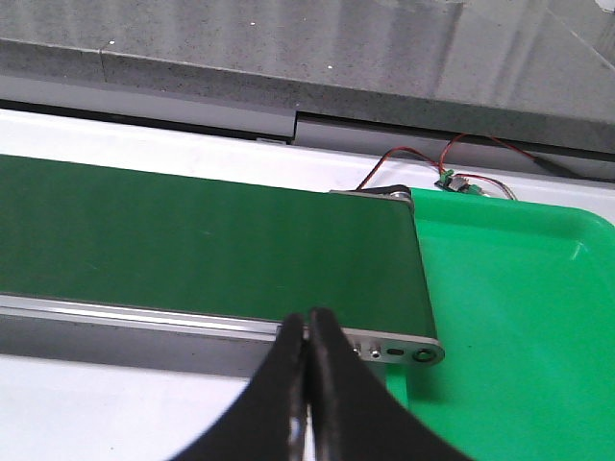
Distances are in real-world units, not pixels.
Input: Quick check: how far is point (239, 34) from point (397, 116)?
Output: 23.3 cm.
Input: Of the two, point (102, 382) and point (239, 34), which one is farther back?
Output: Point (239, 34).
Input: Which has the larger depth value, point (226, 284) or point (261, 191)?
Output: Point (261, 191).
